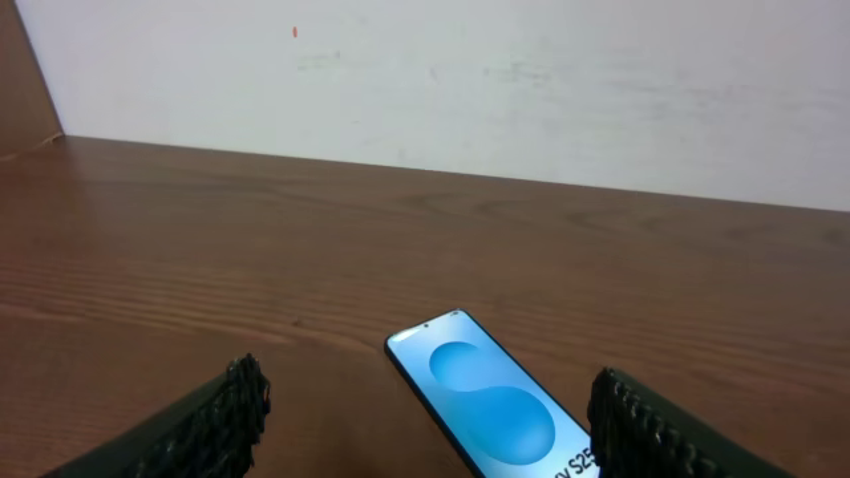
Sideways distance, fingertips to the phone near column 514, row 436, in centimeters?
right: 5
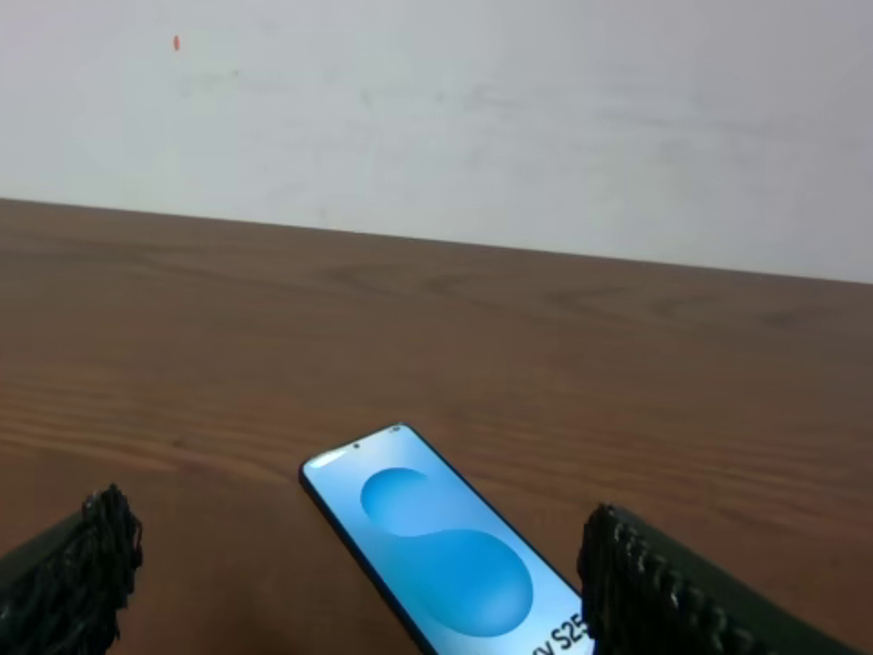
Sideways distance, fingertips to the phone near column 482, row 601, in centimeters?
right: 5
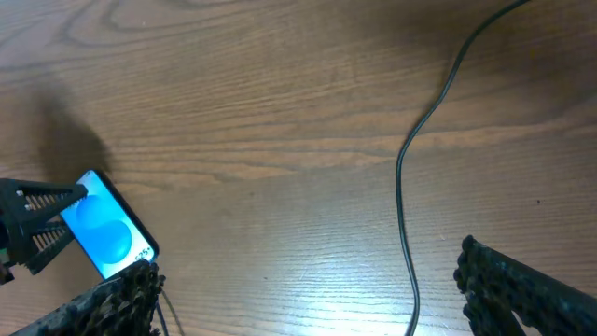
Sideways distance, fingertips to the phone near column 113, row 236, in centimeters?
left: 24
